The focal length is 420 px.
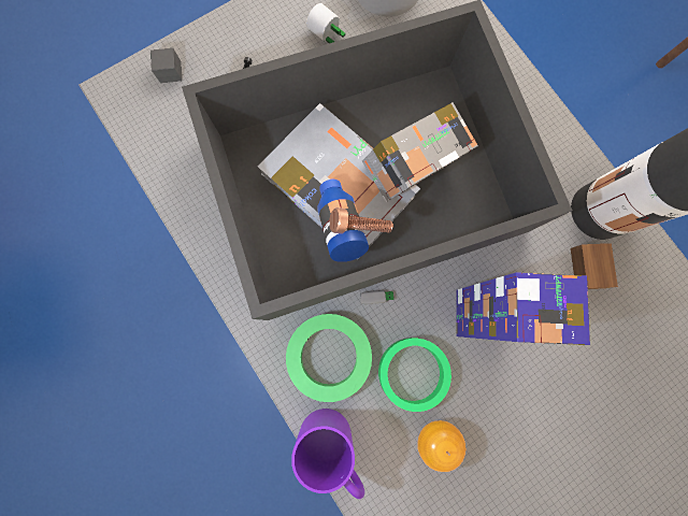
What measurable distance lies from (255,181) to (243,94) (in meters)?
0.124

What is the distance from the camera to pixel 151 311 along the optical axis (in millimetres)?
1200

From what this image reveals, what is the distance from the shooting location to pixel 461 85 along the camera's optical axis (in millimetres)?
641

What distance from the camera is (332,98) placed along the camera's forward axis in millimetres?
634

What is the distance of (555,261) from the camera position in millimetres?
614

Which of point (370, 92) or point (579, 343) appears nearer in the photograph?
point (579, 343)

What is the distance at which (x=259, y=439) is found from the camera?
1.151 meters

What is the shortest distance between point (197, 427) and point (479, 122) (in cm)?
104.8

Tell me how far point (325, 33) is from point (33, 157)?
1106 mm

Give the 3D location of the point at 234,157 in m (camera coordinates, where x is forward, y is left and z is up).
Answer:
(0.626, 0.163, 0.150)

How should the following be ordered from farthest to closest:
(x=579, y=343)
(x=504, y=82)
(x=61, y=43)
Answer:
(x=61, y=43)
(x=504, y=82)
(x=579, y=343)

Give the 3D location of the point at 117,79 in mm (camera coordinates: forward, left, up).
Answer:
(645, 349, 276)

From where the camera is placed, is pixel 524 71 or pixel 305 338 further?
pixel 524 71

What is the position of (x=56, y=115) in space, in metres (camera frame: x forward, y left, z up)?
(1.288, 0.887, 0.439)

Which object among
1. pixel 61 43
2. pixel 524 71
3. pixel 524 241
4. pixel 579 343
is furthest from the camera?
pixel 61 43

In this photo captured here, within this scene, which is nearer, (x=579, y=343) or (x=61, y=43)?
(x=579, y=343)

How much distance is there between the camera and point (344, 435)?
0.471 metres

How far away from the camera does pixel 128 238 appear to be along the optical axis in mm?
1232

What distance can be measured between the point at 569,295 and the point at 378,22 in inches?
20.44

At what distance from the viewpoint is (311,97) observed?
2.006ft

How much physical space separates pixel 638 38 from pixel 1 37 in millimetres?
2056

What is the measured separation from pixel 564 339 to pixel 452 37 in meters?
0.432

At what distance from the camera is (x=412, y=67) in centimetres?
62.4
